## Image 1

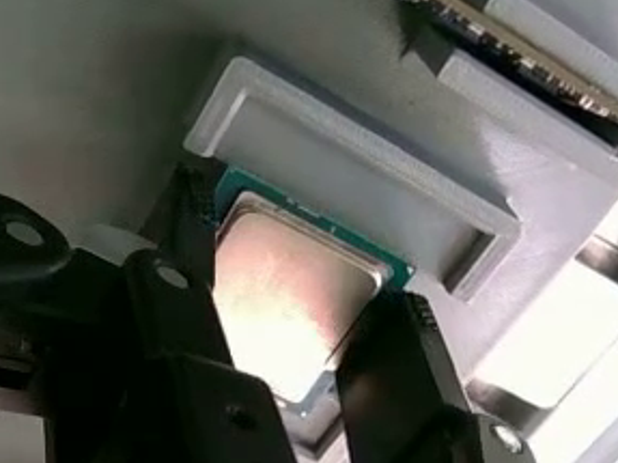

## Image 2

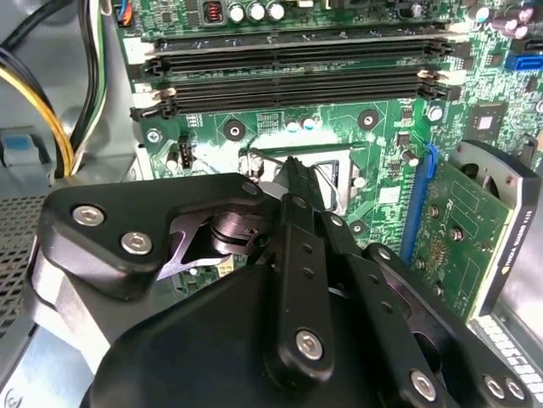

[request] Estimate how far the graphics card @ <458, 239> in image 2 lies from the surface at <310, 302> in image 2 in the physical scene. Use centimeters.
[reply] 13.5 centimetres
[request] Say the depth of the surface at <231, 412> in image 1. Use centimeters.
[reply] 9.0 centimetres
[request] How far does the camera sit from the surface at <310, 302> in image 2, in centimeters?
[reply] 7.6 centimetres
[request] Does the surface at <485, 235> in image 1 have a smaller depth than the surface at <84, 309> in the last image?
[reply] no
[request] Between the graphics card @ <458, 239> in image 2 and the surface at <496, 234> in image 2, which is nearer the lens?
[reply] the surface at <496, 234> in image 2
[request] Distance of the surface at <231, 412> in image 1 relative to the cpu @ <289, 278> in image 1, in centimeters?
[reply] 6.4 centimetres
